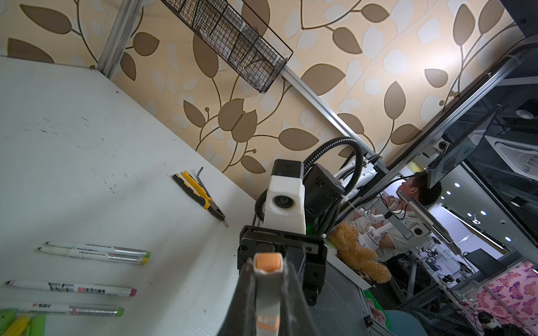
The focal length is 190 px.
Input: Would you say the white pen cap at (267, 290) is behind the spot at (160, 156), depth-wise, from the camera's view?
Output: No
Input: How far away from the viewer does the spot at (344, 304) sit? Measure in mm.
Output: It's about 642mm away.
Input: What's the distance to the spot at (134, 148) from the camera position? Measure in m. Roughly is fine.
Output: That's 0.50m.
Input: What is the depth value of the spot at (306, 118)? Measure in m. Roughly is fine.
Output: About 0.69m.
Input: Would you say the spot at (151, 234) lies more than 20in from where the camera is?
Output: No
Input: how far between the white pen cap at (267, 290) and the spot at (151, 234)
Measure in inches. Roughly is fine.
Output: About 15in.
